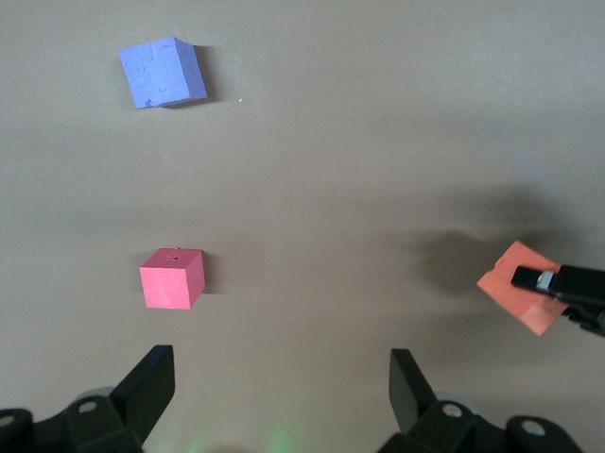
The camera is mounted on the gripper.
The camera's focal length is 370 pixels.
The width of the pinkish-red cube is 7.9 centimetres.
